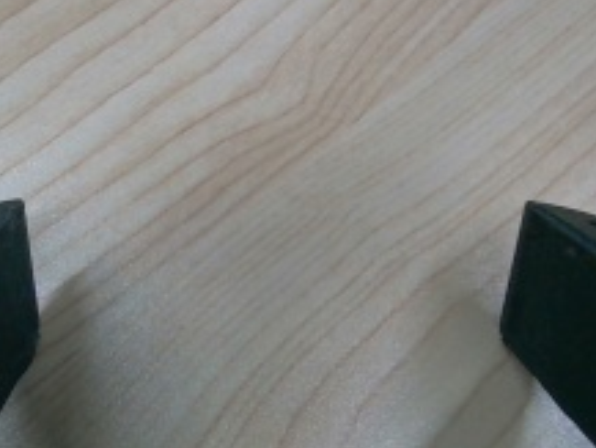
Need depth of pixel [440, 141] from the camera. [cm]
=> 12.2 cm
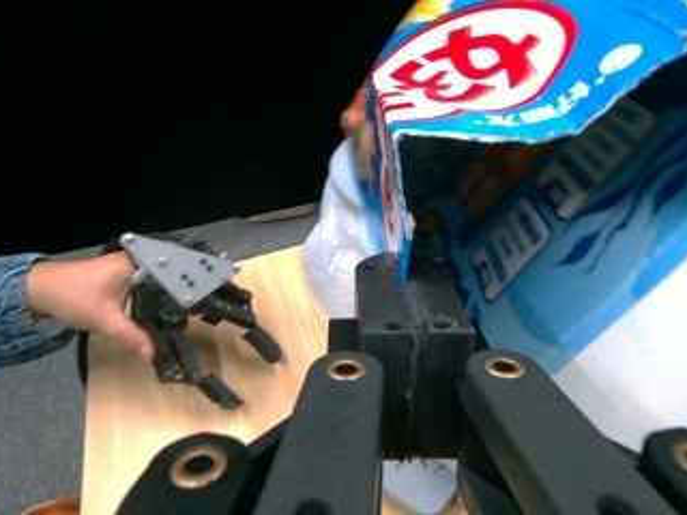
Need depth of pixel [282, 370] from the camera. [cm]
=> 44.8 cm
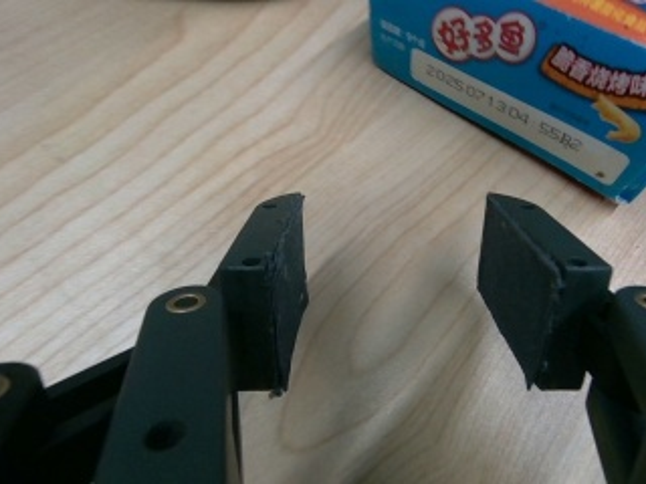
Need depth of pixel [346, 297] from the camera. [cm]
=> 11.1 cm
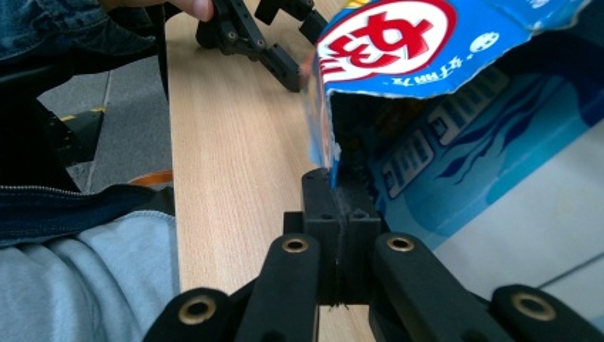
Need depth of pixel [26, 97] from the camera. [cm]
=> 27.7 cm
